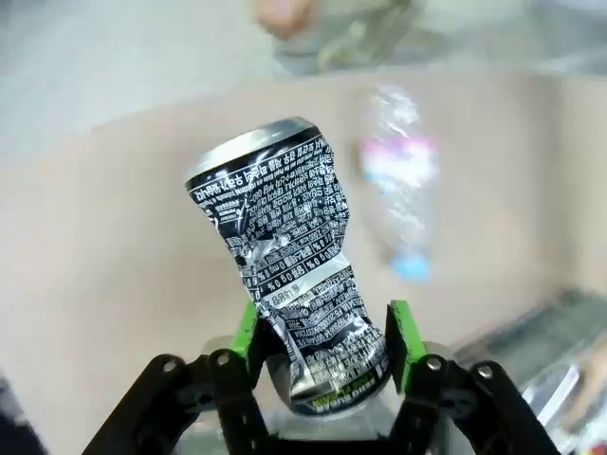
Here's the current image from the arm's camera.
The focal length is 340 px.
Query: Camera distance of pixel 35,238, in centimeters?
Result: 25.7 cm
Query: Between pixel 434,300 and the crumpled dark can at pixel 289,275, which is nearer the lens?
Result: The crumpled dark can at pixel 289,275
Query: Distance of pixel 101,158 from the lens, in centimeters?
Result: 26.1 cm
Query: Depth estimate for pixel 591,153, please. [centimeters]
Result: 35.8 cm
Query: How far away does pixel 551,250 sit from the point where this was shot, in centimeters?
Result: 35.7 cm
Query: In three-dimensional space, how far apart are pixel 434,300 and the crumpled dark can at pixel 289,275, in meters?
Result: 0.258 m
